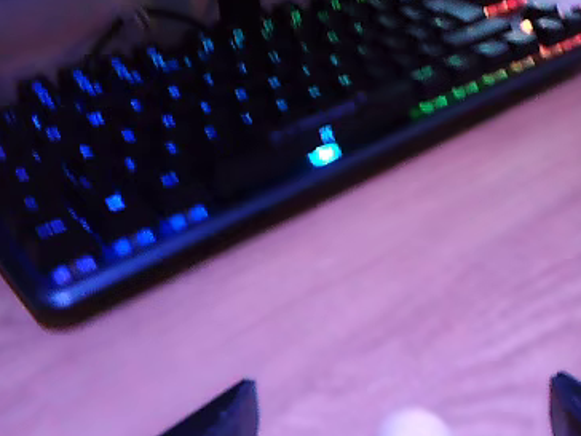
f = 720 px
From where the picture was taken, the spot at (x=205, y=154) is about 12 inches away.
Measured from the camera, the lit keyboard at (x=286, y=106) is 13 inches away.
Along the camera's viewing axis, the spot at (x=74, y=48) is 17 inches out.
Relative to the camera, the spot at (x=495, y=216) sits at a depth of 13 inches.
